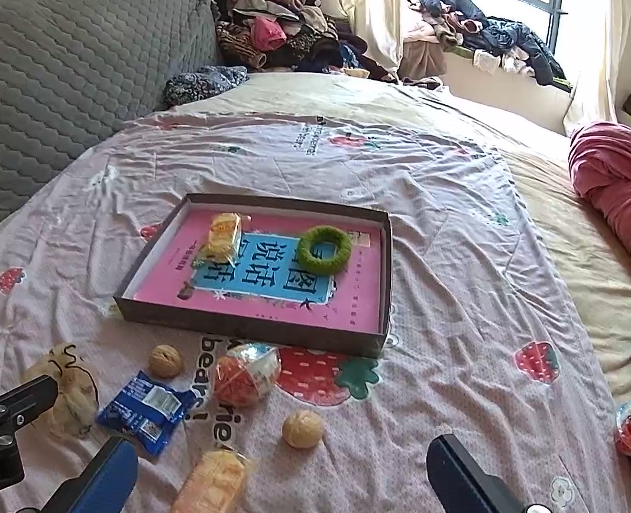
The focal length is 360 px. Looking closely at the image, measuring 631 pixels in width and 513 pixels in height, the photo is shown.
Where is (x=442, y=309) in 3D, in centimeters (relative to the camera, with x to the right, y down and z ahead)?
(14.7, 5.6, 39.9)

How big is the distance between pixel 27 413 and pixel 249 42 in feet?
5.88

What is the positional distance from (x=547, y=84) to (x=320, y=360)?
2.87 m

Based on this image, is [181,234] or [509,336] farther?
[181,234]

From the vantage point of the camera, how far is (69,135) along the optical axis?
29.53 inches

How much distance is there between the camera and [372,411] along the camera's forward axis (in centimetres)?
29.3

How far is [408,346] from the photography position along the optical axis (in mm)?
359

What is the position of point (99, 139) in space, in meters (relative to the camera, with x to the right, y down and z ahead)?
(-0.587, -0.362, 0.862)

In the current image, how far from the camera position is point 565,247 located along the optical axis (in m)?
0.55

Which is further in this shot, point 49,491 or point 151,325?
point 151,325

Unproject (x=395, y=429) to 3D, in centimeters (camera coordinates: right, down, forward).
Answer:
(7.2, 14.5, 28.1)

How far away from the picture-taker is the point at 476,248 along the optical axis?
485mm

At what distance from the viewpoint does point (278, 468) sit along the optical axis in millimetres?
242

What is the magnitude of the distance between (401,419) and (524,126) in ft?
4.54

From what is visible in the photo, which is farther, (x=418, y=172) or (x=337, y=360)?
(x=418, y=172)

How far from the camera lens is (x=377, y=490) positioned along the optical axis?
0.753 feet

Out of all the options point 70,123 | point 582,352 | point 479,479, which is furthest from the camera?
point 70,123

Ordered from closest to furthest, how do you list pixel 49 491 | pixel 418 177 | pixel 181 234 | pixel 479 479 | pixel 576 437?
pixel 479 479, pixel 49 491, pixel 576 437, pixel 181 234, pixel 418 177

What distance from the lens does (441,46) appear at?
2161mm

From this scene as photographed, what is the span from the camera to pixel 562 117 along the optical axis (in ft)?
7.33

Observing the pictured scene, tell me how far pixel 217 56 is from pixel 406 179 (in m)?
1.34

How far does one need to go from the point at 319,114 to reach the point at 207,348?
787mm

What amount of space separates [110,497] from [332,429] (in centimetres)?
22.8
